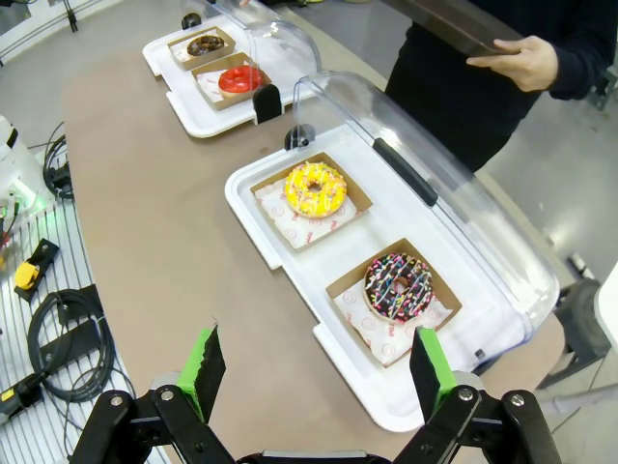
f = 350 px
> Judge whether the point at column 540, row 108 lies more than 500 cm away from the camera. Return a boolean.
False
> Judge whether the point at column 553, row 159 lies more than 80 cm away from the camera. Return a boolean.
True
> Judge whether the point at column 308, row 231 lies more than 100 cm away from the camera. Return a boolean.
False
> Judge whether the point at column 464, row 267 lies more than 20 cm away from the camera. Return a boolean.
True
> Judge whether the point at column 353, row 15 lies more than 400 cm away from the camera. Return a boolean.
False
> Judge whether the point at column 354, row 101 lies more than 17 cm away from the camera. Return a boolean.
True
